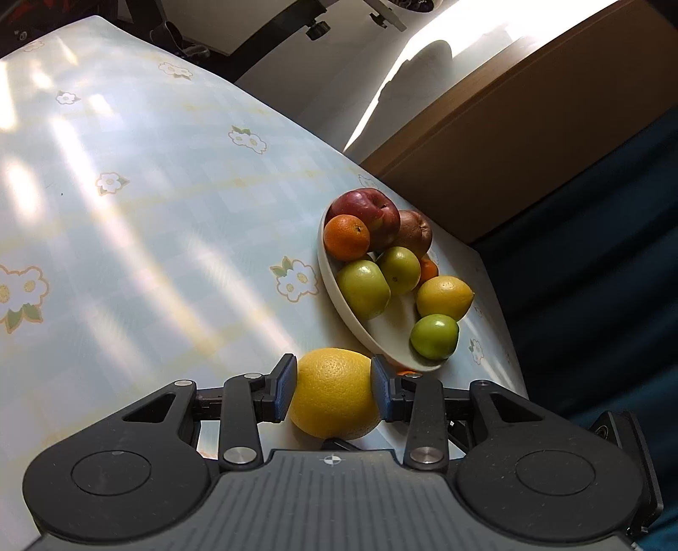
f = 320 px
The distance between the lens and point [595, 394] is 47 cm.
The distance between the lens and point [147, 136] is 21 cm.
The distance between the lens and point [153, 242] is 18 cm.
The distance between the lens and point [479, 430] is 7 cm.
The distance between the lens and point [441, 378] is 33 cm.
The distance between the lens and point [252, 148] is 30 cm.
